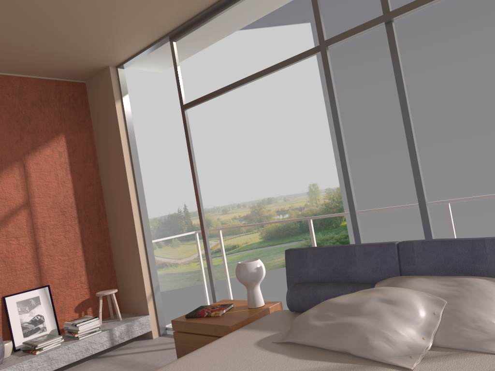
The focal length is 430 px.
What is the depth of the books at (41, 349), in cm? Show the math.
Endpoints: (23, 351), (61, 344)
Physical size ~ 37.6 cm
Size in the image = sqrt((61 - 23)**2 + (351 - 344)**2) = 39 px
Distance = focal length * physical size / size in the image = 430 * 37.6 / 39 = 414.6 cm
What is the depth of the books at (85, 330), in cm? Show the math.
Endpoints: (64, 330), (100, 326)
Physical size ~ 37.6 cm
Size in the image = sqrt((100 - 64)**2 + (330 - 326)**2) = 36 px
Distance = focal length * physical size / size in the image = 430 * 37.6 / 36 = 449.1 cm
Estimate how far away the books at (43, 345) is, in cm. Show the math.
Endpoints: (21, 349), (63, 340)
Physical size ~ 42.7 cm
Size in the image = sqrt((63 - 21)**2 + (349 - 340)**2) = 43 px
Distance = focal length * physical size / size in the image = 430 * 42.7 / 43 = 427.0 cm
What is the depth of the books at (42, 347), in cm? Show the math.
Endpoints: (20, 349), (63, 341)
Physical size ~ 42.8 cm
Size in the image = sqrt((63 - 20)**2 + (349 - 341)**2) = 44 px
Distance = focal length * physical size / size in the image = 430 * 42.8 / 44 = 418.3 cm
